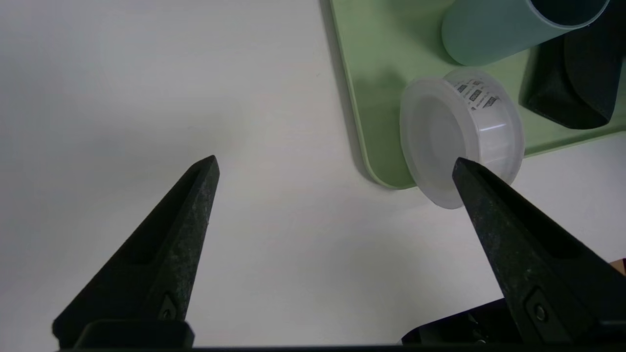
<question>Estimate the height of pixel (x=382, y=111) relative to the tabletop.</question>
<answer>Its height is 0 mm.</answer>
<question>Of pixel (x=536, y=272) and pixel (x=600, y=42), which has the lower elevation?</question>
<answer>It's pixel (x=600, y=42).</answer>
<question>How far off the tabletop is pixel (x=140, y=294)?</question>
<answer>It's 215 mm up.</answer>
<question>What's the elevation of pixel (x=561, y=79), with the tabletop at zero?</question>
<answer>Its height is 28 mm.</answer>
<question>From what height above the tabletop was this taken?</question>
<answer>The camera is at 285 mm.</answer>
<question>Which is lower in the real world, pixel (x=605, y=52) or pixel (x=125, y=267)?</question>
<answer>It's pixel (x=605, y=52).</answer>
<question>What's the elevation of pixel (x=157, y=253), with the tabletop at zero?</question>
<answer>It's 203 mm up.</answer>
